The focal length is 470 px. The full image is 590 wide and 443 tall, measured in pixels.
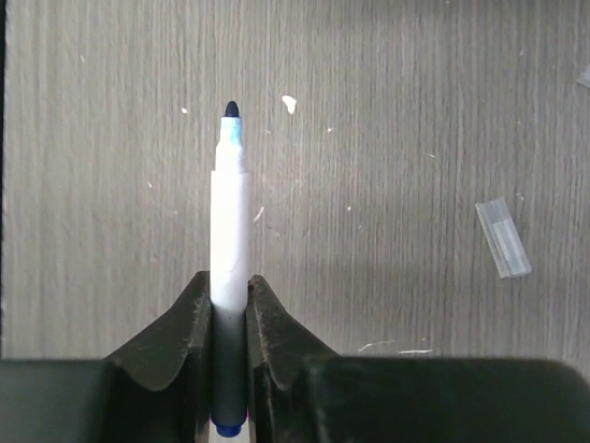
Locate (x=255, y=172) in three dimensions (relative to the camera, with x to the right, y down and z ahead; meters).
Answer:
(-0.024, -0.028, 0.270)

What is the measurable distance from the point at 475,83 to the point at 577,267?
10.7 centimetres

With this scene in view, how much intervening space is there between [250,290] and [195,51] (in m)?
0.195

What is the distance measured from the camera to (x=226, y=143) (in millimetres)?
103

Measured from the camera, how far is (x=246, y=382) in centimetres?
11.2

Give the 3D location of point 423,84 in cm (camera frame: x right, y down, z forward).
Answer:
(6.7, -7.3, 25.8)

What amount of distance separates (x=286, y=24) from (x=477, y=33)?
3.97 inches

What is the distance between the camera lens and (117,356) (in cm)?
8.0

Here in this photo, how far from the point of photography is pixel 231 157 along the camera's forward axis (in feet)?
0.339

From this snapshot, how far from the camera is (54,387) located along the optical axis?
0.102 ft

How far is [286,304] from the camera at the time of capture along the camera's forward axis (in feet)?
0.884

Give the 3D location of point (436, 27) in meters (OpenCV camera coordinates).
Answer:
(0.074, -0.102, 0.257)

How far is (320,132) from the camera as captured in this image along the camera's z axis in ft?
0.870

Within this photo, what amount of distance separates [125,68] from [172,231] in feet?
0.347

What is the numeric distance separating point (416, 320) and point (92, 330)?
0.197m

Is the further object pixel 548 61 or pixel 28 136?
pixel 28 136

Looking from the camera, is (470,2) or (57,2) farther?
(57,2)

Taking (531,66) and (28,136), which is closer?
(531,66)

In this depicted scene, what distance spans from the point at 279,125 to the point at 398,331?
132 mm

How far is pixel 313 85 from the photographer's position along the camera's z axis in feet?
0.869

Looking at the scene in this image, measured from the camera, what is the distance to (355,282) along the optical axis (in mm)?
265
